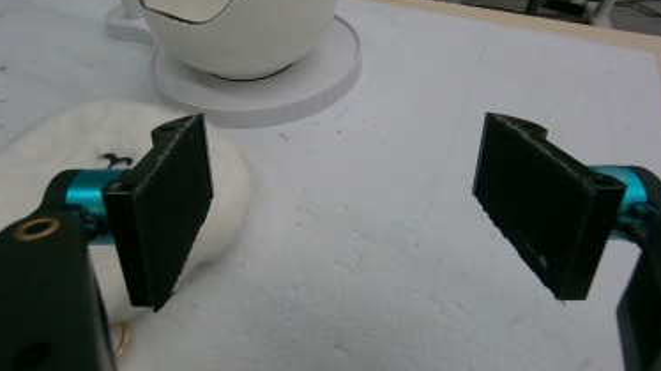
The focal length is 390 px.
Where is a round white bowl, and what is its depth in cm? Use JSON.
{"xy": [239, 2], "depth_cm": 20.8}
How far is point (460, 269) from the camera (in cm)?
18.1
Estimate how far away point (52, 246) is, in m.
0.062
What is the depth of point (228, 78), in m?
0.271
